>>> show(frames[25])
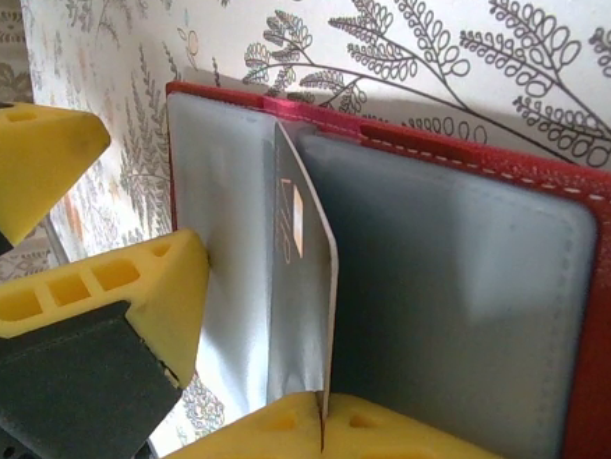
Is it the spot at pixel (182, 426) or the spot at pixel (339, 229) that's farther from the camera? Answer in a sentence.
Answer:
Between the spot at pixel (182, 426) and the spot at pixel (339, 229), the more distant from the lens is the spot at pixel (182, 426).
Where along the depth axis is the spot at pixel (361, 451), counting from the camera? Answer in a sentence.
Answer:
The spot at pixel (361, 451) appears at a camera distance of 7.1 cm.
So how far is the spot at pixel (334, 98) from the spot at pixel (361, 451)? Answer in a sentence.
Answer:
The spot at pixel (334, 98) and the spot at pixel (361, 451) are 6.5 cm apart.
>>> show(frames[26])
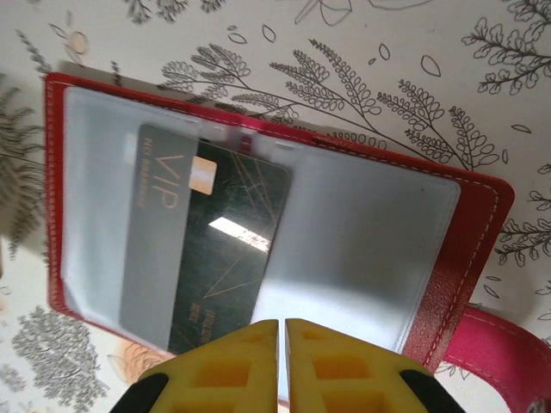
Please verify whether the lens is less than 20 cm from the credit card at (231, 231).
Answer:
Yes.
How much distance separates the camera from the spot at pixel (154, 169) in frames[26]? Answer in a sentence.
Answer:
Relative to the camera, the spot at pixel (154, 169) in frames[26] sits at a depth of 11.4 cm.
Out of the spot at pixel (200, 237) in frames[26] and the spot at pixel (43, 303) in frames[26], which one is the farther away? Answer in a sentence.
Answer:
Out of the spot at pixel (200, 237) in frames[26] and the spot at pixel (43, 303) in frames[26], the one further from the camera is the spot at pixel (43, 303) in frames[26].
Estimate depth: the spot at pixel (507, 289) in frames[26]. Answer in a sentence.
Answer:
The range from the camera to the spot at pixel (507, 289) in frames[26] is 10.1 cm.
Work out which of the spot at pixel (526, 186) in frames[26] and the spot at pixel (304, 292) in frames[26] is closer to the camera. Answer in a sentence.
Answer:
Looking at the spot at pixel (526, 186) in frames[26] and the spot at pixel (304, 292) in frames[26], what sits nearer the lens is the spot at pixel (526, 186) in frames[26].
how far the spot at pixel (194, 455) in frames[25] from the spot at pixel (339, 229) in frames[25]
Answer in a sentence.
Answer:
The direct distance between the spot at pixel (194, 455) in frames[25] and the spot at pixel (339, 229) in frames[25] works out to 4.5 cm.
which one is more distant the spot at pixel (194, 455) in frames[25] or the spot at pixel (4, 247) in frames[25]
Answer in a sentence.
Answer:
Between the spot at pixel (194, 455) in frames[25] and the spot at pixel (4, 247) in frames[25], the greater distance from the camera belongs to the spot at pixel (4, 247) in frames[25].
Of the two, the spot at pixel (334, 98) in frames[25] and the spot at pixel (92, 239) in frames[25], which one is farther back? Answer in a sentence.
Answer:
Ranking the spot at pixel (334, 98) in frames[25] and the spot at pixel (92, 239) in frames[25] by depth, the farther comes out as the spot at pixel (92, 239) in frames[25].
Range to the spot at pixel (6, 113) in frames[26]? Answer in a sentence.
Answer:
The distance between the lens and the spot at pixel (6, 113) in frames[26] is 13.8 cm.
